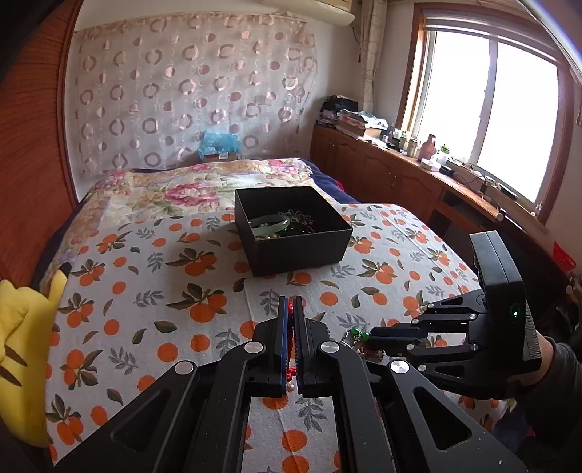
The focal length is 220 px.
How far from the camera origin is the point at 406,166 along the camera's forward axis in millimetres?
1297

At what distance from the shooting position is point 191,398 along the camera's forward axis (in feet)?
0.18

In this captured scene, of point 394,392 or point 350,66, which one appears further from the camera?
point 350,66

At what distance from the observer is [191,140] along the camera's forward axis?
169.8 centimetres

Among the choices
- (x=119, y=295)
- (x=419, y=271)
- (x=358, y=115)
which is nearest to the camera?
(x=119, y=295)

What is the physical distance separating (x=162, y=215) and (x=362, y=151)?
1515mm

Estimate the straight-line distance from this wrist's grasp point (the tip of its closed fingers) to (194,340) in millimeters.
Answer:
121

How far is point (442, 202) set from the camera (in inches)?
44.11

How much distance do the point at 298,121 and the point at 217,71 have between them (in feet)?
3.10

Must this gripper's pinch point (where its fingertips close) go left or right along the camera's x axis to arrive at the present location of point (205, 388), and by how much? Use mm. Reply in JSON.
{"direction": "left", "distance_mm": 30}

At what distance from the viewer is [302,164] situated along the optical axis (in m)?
1.45

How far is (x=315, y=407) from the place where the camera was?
6.12 inches

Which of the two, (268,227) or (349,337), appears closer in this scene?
(349,337)

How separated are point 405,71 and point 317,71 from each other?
861mm

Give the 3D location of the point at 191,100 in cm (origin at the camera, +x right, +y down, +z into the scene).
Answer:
(-84.5, -125.2, 146.6)

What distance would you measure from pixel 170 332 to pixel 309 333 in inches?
6.54

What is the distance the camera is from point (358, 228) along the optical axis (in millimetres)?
388

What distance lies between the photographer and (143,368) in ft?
0.49

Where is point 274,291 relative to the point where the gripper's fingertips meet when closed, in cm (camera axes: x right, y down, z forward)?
(-1.8, 1.6, 12.2)

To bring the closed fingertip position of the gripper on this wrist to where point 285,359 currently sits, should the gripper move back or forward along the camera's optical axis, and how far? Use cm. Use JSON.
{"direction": "back", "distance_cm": 5.5}

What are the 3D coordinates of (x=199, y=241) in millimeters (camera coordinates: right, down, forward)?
(-130, -9, 300)

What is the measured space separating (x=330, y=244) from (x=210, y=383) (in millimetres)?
228

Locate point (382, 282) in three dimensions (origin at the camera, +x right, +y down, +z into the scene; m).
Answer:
(0.127, 0.048, 0.289)

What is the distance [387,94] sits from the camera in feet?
5.27

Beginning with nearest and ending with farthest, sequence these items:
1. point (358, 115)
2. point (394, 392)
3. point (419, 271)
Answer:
point (394, 392), point (419, 271), point (358, 115)

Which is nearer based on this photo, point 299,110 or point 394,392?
point 394,392

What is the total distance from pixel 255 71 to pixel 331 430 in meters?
2.22
